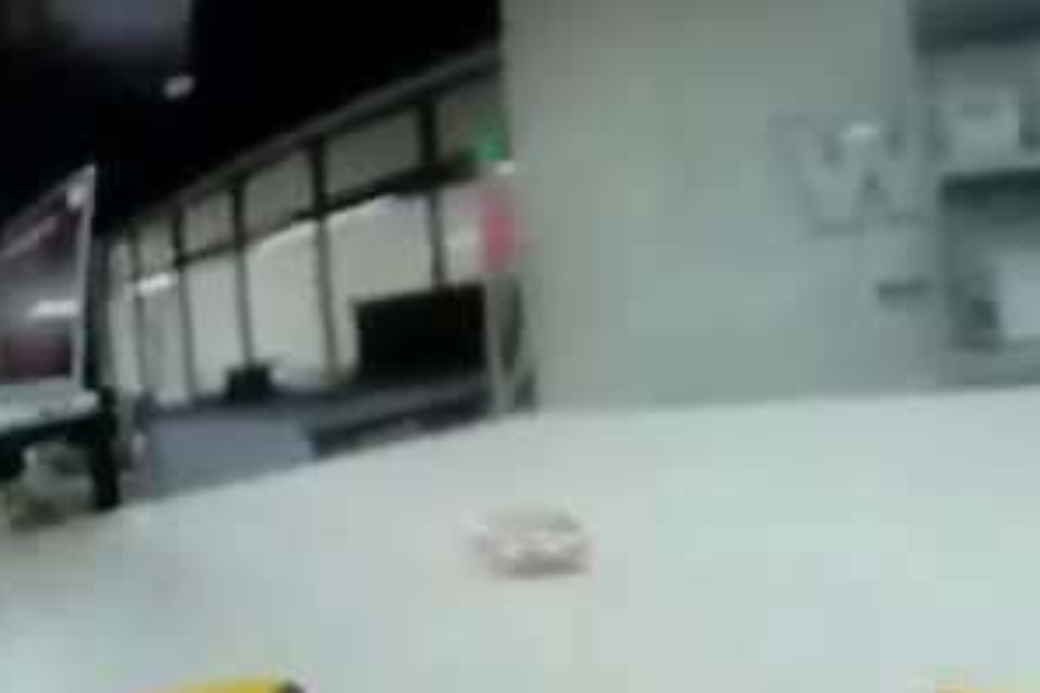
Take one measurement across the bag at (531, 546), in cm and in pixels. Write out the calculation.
Real size ≈ 7.8 cm
Opposite edges: (470, 546), (590, 546)
Size in pixels = 590 - 470 = 120 px
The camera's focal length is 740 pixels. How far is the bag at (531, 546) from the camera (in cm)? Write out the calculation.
Distance from the camera = focal length * real size / size in pixels = 740 * 7.8 / 120 = 48.1 cm
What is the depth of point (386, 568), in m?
0.476
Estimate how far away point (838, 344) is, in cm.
261.8
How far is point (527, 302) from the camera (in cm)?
307.9
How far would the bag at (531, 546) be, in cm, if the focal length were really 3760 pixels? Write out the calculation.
Distance from the camera = focal length * real size / size in pixels = 3760 * 7.8 / 120 = 244.4 cm
